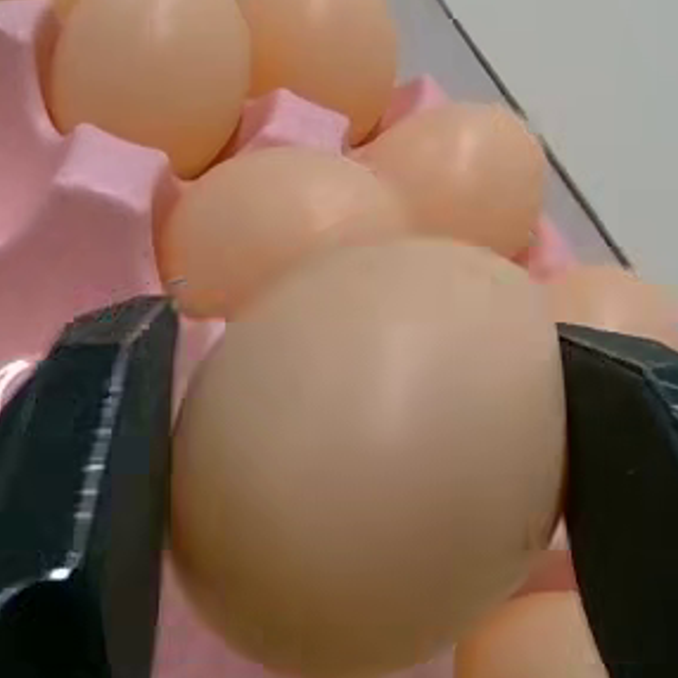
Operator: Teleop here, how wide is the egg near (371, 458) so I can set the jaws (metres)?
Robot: about 0.036 metres
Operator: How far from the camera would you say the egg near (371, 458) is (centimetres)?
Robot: about 8.0 centimetres
